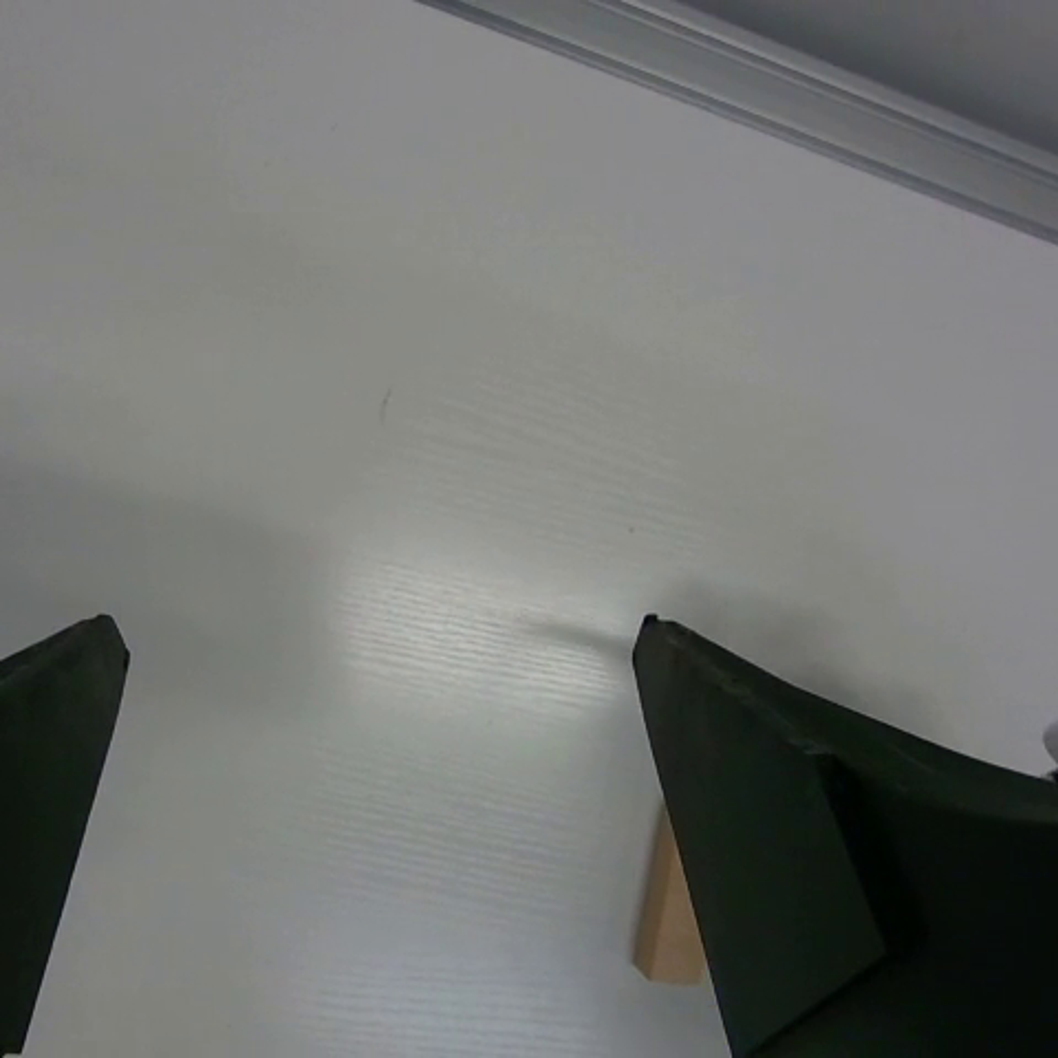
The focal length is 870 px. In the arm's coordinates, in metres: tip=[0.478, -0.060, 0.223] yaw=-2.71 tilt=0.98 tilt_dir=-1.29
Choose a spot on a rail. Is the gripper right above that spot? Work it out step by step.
Rail: at (801, 100)
Spot straight below the gripper: (282, 622)
Error right in the image: about 0.240 m
Error up in the image: about 0.245 m
Image right, in the arm's axes = (cos(yaw), sin(yaw)) = (cos(-2.71), sin(-2.71)) = (-0.908, -0.418)
Image up, in the arm's axes = (-sin(yaw), cos(yaw)) = (0.418, -0.908)
Move = error right * image right + error up * image up = 0.240 * (-0.908, -0.418) + 0.245 * (0.418, -0.908) = (-0.116, -0.323) m
New position = tip + move = (0.478, -0.060) + (-0.116, -0.323) = (0.362, -0.383) m
Length of the move = sqrt((-0.116)^2 + (-0.323)^2) = 0.343 m
Lined up (within 0.02 m)? 0.343 >= 0.02, so no
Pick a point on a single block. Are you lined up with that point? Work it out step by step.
Single block: at (664, 924)
Spot straight below the gripper: (282, 622)
Error right in the image: about 0.165 m
Error up in the image: about -0.132 m
Image right, in the arm's axes = (cos(yaw), sin(yaw)) = (cos(-2.71), sin(-2.71)) = (-0.908, -0.418)
Image up, in the arm's axes = (-sin(yaw), cos(yaw)) = (0.418, -0.908)
Move = error right * image right + error up * image up = 0.165 * (-0.908, -0.418) + (-0.132) * (0.418, -0.908) = (-0.205, 0.051) m
New position = tip + move = (0.478, -0.060) + (-0.205, 0.051) = (0.273, -0.009) m
Length of the move = sqrt((-0.205)^2 + 0.051^2) = 0.211 m
Lined up (within 0.02 m)? 0.211 >= 0.02, so no
